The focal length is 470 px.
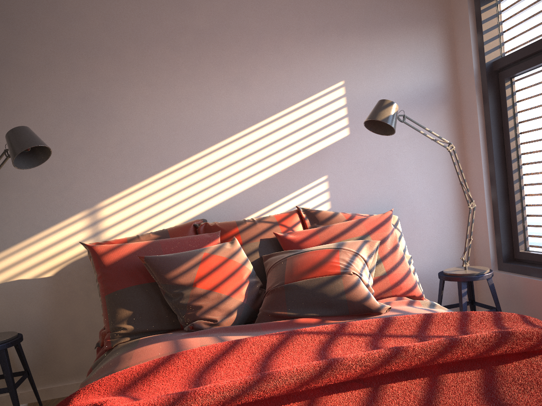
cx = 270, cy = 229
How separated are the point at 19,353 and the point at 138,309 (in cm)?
104

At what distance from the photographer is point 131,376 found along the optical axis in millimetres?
1492

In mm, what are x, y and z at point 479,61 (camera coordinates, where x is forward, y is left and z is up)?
(3250, -1448, 1164)

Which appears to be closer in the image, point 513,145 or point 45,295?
point 45,295

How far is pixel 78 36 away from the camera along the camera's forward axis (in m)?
2.94

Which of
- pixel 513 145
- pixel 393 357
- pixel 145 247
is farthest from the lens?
pixel 513 145

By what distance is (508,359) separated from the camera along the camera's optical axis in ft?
4.50

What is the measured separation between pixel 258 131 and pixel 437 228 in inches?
58.9

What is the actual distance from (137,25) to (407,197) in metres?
2.18

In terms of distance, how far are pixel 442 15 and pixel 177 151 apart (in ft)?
7.08

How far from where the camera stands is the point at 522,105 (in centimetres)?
308

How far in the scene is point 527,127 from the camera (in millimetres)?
3057

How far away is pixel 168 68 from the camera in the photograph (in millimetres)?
3054

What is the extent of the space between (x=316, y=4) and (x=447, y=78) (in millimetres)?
1092

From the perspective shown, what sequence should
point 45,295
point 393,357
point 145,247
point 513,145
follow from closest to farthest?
point 393,357 < point 145,247 < point 45,295 < point 513,145

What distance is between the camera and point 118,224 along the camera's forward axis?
9.94ft

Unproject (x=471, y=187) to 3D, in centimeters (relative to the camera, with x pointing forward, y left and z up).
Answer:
(344, -147, 30)

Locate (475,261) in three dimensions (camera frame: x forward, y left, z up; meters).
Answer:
(3.51, -1.53, -0.25)

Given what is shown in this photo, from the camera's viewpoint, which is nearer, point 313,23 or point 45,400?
point 45,400

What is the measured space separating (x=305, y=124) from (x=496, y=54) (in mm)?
1390

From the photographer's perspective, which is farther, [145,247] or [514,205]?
[514,205]

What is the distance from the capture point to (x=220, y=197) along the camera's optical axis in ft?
10.3

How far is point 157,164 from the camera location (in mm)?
3064
